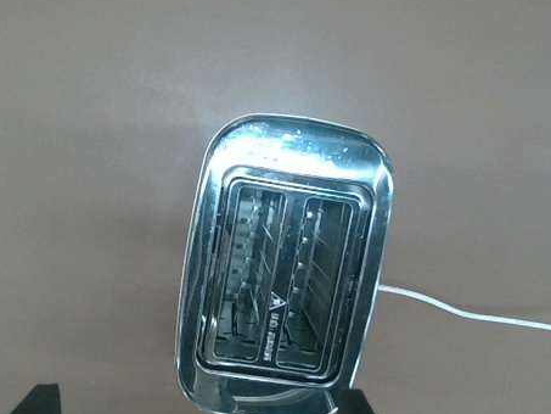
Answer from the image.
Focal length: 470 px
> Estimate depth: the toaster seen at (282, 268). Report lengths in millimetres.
371 mm.
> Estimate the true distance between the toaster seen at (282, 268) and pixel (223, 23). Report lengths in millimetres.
299 mm.
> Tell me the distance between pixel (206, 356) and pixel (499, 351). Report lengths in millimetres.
401 mm.
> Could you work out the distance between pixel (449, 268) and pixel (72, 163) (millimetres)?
459 mm.
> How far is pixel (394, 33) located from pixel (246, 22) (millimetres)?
166 mm.
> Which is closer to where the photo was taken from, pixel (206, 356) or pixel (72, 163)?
Pixel (206, 356).
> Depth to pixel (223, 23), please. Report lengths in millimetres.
523 mm.
